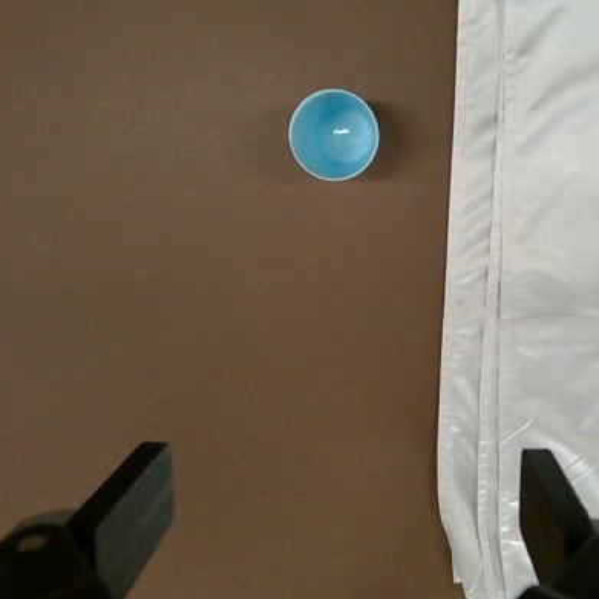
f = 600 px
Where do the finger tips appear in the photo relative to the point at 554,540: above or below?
The finger tips appear above the point at 554,540 in the photo.
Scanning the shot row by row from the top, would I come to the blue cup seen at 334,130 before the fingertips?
Yes.
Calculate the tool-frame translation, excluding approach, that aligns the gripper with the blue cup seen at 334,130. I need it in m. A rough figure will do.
It's 0.04 m to the left and 0.14 m up in the gripper's frame.
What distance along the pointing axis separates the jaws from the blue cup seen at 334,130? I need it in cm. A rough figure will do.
Approx. 41 cm.
